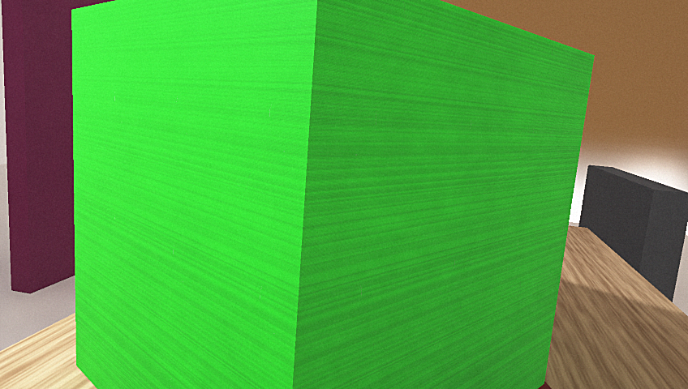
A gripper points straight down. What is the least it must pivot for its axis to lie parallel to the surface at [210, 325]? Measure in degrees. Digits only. 0
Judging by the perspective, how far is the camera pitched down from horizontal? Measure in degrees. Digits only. 10
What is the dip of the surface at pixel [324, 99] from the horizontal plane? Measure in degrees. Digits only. 90
